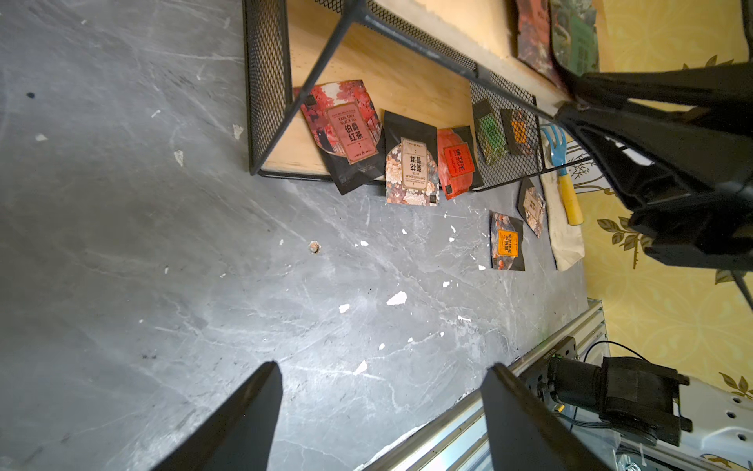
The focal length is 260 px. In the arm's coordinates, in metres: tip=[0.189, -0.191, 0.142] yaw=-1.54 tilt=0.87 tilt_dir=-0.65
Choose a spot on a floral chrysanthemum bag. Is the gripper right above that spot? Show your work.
Floral chrysanthemum bag: at (413, 171)
Going straight down, the gripper lands at: (273, 324)
Offset right in the picture ≈ 0.130 m
Offset up in the picture ≈ 0.137 m
Picture right, in the arm's axes = (cos(yaw), sin(yaw)) = (cos(-1.54), sin(-1.54)) = (0.031, -1.000)
Picture up, in the arm's axes = (-sin(yaw), cos(yaw)) = (1.000, 0.031)
Move = offset right * picture right + offset up * picture up = 0.130 * (0.031, -1.000) + 0.137 * (1.000, 0.031) = (0.141, -0.126) m
Target = tip + move = (0.189, -0.191) + (0.141, -0.126) = (0.330, -0.317) m
Distance to move = sqrt(0.141^2 + (-0.126)^2) = 0.189 m
Lined up (within 0.02 m)? 0.189 >= 0.02, so no
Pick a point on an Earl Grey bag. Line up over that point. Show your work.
Earl Grey bag: at (346, 130)
Going straight down, the gripper lands at: (273, 324)
Offset right in the picture ≈ 0.049 m
Offset up in the picture ≈ 0.156 m
Picture right, in the arm's axes = (cos(yaw), sin(yaw)) = (cos(-1.54), sin(-1.54)) = (0.031, -1.000)
Picture up, in the arm's axes = (-sin(yaw), cos(yaw)) = (1.000, 0.031)
Move = offset right * picture right + offset up * picture up = 0.049 * (0.031, -1.000) + 0.156 * (1.000, 0.031) = (0.158, -0.044) m
Target = tip + move = (0.189, -0.191) + (0.158, -0.044) = (0.347, -0.235) m
Distance to move = sqrt(0.158^2 + (-0.044)^2) = 0.164 m
Lined up before the move (within 0.02 m)? 0.164 >= 0.02, so no
